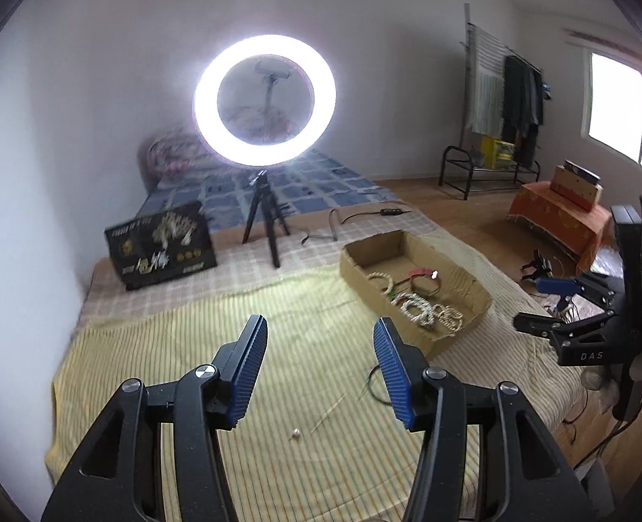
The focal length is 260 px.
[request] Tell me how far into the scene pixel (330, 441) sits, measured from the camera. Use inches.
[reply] 10.2 in
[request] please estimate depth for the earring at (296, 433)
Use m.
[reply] 0.267 m
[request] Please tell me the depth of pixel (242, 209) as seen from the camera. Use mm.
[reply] 830 mm
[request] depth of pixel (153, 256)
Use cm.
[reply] 46.4 cm
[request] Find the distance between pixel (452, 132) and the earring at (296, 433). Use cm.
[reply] 256.1 cm
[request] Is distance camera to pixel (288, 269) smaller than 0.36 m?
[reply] no
